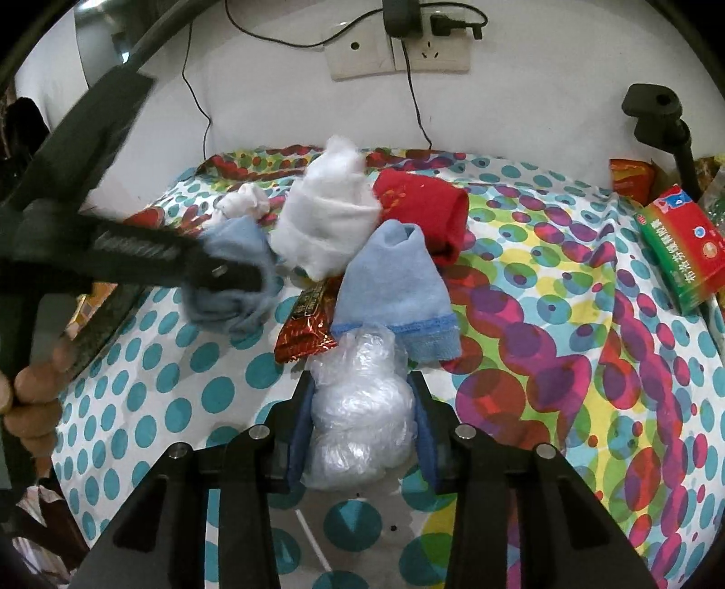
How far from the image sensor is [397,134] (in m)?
0.304

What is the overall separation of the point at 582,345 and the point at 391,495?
11.9cm

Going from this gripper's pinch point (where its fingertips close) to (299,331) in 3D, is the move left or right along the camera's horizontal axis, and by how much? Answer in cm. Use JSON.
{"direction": "left", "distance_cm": 3.1}

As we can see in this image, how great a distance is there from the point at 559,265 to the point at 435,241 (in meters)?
0.103

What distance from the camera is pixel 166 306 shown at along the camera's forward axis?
0.208 m

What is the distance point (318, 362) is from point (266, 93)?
40.4 centimetres

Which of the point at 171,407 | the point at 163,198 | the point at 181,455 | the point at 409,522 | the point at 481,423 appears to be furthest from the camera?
the point at 163,198

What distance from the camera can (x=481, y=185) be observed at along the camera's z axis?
0.239 metres

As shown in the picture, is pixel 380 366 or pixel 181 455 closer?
pixel 181 455

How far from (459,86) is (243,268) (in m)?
0.300

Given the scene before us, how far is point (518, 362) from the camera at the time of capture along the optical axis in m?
0.124

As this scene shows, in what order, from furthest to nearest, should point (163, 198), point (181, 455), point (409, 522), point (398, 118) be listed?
1. point (163, 198)
2. point (398, 118)
3. point (409, 522)
4. point (181, 455)

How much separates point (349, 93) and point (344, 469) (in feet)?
1.245

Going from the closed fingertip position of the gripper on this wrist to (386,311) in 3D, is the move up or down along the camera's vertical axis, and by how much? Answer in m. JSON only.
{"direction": "up", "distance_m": 0.035}

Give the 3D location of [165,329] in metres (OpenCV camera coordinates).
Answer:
(-0.162, 0.018, 0.188)

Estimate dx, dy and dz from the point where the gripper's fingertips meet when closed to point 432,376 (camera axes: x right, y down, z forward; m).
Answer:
(0.034, -0.003, 0.001)

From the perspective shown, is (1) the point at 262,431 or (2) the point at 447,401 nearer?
(1) the point at 262,431

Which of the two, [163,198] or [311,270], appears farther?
[163,198]

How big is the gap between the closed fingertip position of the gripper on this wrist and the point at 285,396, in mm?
42

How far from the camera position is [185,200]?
1.151ft

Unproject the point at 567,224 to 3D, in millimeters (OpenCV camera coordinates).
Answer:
(181, -74, 188)

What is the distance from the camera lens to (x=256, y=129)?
1.164 ft

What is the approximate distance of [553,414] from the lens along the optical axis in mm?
93

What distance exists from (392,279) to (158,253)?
0.096 meters

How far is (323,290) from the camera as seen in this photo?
15.1cm

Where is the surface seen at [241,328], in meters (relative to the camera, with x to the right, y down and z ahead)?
(-0.074, 0.013, 0.162)

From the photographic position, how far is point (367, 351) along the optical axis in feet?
0.337
